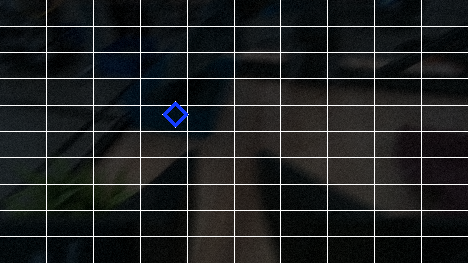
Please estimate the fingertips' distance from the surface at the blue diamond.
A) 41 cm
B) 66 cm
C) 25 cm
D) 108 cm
A
